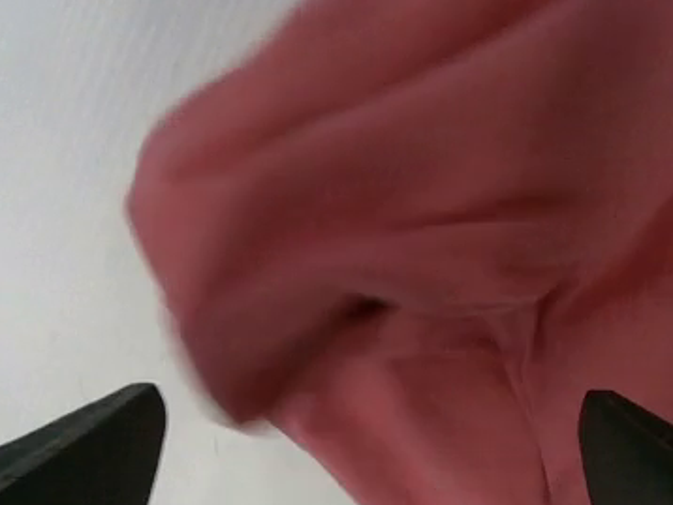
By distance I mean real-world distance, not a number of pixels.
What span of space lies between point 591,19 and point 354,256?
8.7 cm

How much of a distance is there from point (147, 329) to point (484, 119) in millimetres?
146

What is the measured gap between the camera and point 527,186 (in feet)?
0.649

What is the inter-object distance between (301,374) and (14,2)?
154mm

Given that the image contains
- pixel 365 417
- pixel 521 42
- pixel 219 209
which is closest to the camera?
pixel 521 42

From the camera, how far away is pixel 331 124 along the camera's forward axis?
0.202 m

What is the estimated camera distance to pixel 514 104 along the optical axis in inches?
7.55

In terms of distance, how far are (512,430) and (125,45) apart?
0.571 ft

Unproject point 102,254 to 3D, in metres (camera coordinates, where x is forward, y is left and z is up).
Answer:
(0.268, 0.082, -0.001)

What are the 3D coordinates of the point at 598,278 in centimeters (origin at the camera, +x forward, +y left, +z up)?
(21.0, -7.7, -0.8)

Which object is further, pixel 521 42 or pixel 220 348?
pixel 220 348

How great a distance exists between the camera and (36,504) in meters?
0.101

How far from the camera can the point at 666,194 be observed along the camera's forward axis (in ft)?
0.655

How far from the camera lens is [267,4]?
0.768ft

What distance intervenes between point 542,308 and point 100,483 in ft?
0.456

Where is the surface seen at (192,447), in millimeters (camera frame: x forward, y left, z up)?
(278, 54, -74)

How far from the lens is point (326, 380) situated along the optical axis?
23.4 centimetres

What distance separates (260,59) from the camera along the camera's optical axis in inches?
8.44

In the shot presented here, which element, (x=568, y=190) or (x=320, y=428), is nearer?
(x=568, y=190)

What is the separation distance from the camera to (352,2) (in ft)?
0.666

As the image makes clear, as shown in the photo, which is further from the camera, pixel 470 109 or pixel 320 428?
pixel 320 428

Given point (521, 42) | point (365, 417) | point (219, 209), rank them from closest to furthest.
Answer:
point (521, 42) < point (219, 209) < point (365, 417)

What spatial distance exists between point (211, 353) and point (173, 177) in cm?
5.4
